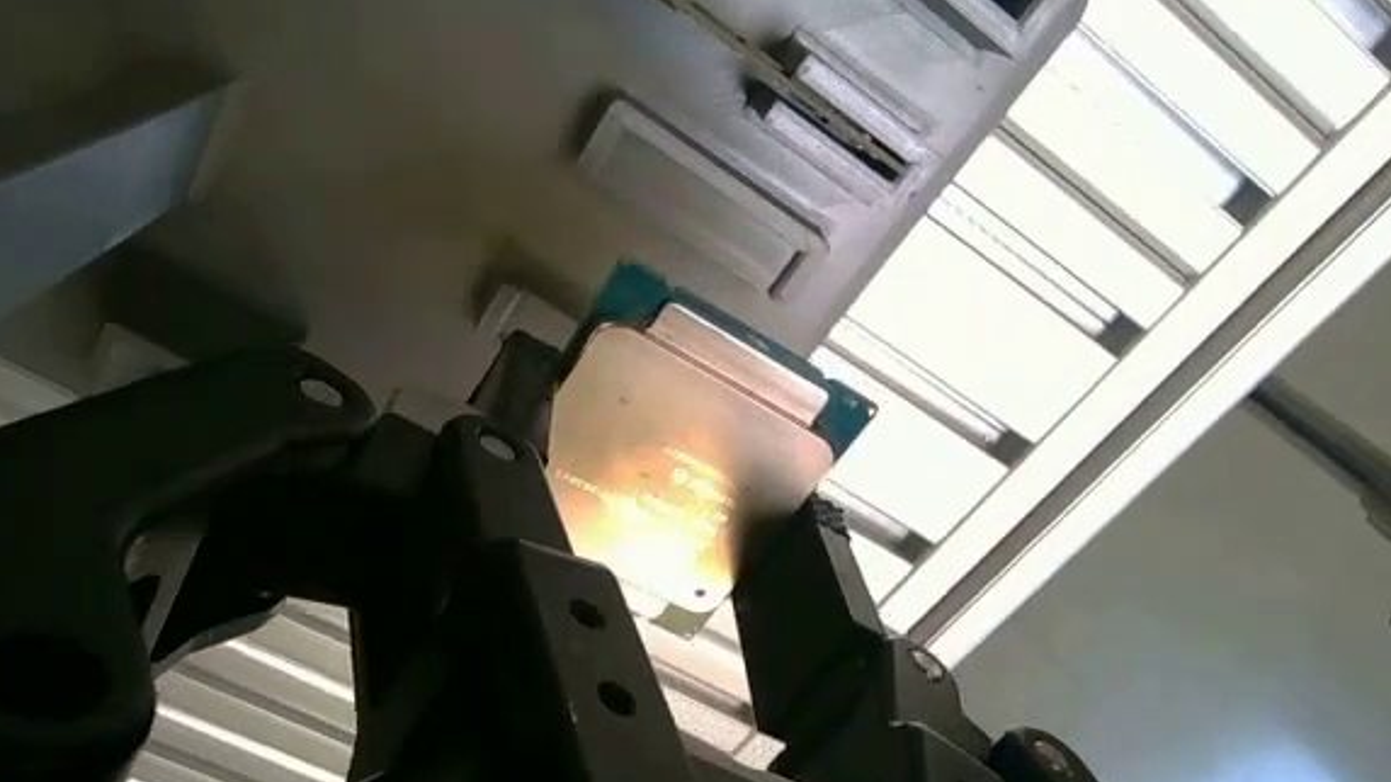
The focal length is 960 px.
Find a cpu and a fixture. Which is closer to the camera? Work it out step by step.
Cpu: pixel (680, 462), depth: about 14.0 cm
Fixture: pixel (464, 112), depth: about 20.9 cm
Depths: 14.0 < 20.9
Answer: cpu
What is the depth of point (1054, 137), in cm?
22.1
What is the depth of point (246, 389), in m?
0.10
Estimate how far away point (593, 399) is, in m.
0.14
